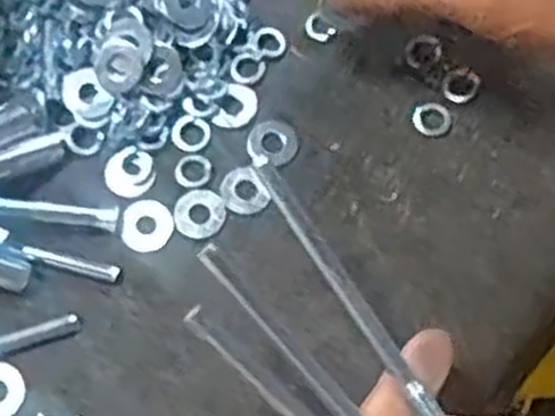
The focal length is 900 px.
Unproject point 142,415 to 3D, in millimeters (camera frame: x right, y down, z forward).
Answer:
(-45, 69, 292)

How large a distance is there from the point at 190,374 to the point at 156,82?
0.360 feet

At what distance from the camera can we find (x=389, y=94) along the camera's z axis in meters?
0.343

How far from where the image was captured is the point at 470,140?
1.092ft

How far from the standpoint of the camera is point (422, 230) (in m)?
0.319

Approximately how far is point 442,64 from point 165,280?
132 millimetres

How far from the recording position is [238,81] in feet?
1.129

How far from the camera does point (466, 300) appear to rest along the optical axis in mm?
309

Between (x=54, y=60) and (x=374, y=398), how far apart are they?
0.177 meters

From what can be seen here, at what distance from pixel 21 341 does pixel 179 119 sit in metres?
0.100

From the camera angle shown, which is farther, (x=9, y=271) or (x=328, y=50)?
(x=328, y=50)

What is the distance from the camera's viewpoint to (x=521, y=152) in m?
0.329

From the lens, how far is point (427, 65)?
34.5 cm

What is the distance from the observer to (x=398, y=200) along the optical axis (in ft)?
1.068

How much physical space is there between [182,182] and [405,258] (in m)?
0.085

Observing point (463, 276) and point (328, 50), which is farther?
point (328, 50)

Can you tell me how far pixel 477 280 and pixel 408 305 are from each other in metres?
0.025

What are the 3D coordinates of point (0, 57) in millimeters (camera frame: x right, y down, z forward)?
(-106, -58, 344)

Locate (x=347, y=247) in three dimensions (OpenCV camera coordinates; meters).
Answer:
(0.025, 0.014, 0.321)

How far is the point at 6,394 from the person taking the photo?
0.299 meters
